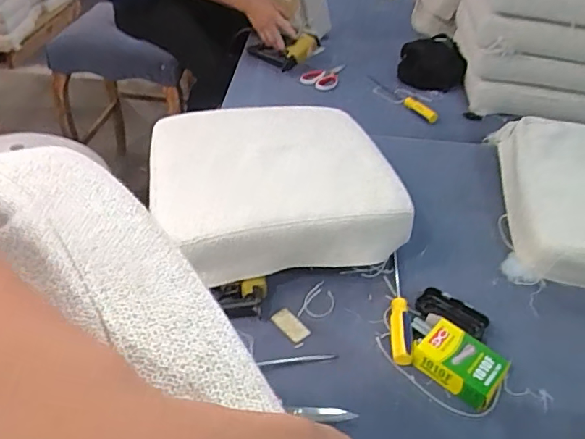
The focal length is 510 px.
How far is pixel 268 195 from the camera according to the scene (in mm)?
853

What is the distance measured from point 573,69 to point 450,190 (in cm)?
52.8

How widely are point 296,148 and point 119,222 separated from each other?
27.72 inches

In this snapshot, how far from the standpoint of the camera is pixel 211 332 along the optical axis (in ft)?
0.860

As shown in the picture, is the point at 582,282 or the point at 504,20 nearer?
the point at 582,282

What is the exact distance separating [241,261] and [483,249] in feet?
1.525

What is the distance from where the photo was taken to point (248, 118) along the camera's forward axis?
1.146 metres

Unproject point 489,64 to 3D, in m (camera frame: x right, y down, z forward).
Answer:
(0.514, -0.403, 1.334)

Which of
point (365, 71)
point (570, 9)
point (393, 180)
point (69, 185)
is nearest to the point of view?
point (69, 185)

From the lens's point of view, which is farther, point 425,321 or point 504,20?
point 504,20

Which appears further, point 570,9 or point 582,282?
point 570,9

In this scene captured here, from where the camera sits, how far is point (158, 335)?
0.834 feet

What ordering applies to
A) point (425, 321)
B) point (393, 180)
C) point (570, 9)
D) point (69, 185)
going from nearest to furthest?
point (69, 185)
point (425, 321)
point (393, 180)
point (570, 9)

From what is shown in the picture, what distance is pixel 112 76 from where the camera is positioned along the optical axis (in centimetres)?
193.0

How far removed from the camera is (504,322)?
0.825m

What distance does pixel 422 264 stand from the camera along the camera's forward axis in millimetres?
924

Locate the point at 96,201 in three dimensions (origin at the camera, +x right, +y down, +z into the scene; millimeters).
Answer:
(-126, -12, 328)

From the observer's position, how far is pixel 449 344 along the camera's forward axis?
745 mm

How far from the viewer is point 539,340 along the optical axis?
80.0 centimetres

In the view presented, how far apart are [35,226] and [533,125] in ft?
3.549

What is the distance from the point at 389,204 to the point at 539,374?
339 mm

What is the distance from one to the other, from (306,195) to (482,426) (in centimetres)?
42.4

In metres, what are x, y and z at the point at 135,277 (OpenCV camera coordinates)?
(-0.086, 0.032, 0.281)
